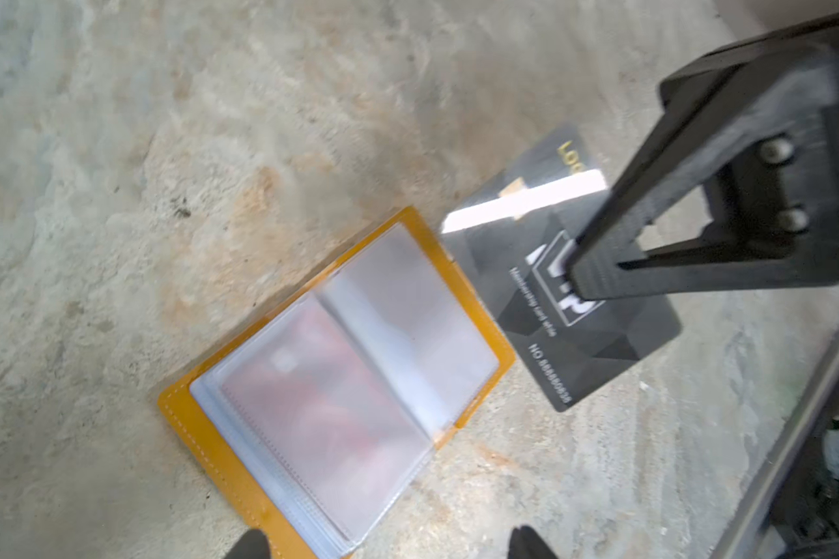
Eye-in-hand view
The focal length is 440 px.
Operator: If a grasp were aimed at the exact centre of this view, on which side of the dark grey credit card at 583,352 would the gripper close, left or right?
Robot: Left
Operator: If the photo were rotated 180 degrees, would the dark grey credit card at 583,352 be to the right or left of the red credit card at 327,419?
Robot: Left
